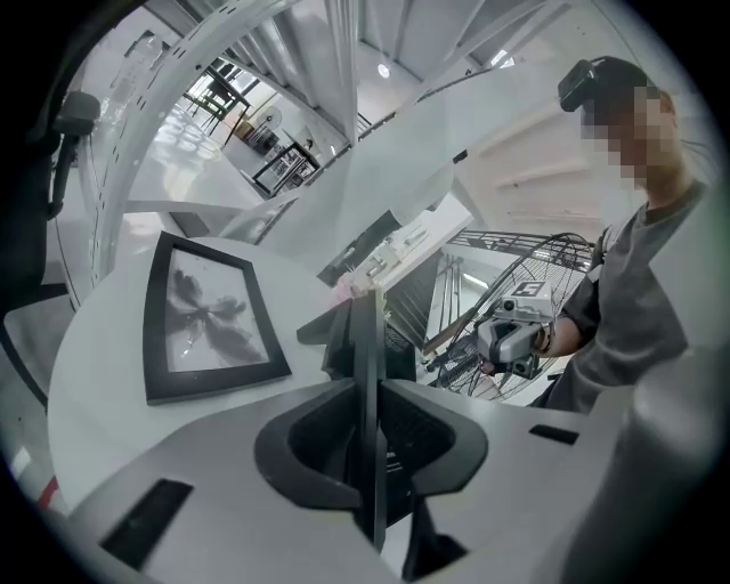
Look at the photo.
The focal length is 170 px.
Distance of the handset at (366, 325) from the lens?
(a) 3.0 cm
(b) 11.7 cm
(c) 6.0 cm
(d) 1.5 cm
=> b
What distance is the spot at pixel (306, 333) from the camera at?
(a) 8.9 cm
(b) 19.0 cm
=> b
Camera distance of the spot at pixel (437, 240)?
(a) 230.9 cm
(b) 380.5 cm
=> a
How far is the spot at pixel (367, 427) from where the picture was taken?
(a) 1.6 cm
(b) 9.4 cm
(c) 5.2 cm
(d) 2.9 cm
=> b
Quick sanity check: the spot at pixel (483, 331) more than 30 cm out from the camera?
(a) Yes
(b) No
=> b
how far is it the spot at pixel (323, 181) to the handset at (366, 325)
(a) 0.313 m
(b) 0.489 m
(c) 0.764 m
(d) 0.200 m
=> b
